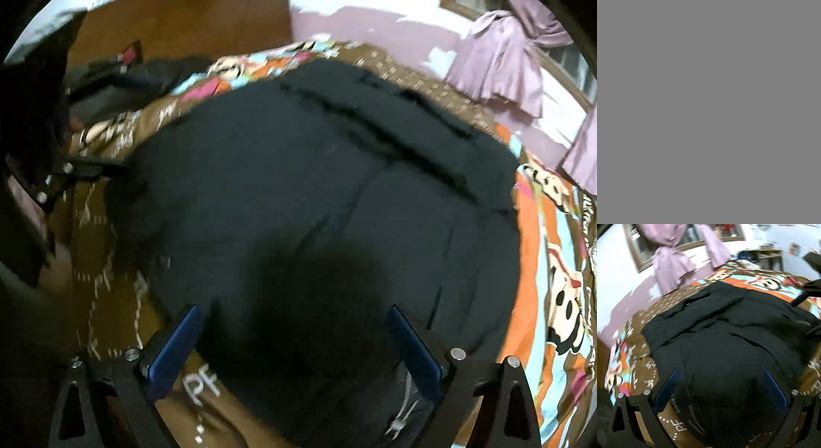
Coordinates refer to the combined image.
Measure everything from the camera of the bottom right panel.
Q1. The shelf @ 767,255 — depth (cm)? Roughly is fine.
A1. approximately 111 cm

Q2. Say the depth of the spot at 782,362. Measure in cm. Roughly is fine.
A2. approximately 16 cm

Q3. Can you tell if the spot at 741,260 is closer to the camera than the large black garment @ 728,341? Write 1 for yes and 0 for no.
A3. 0

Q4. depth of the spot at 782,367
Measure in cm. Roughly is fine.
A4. approximately 15 cm

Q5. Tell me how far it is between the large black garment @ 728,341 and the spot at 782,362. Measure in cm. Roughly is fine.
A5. approximately 12 cm

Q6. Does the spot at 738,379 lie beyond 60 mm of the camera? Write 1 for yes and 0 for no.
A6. 1

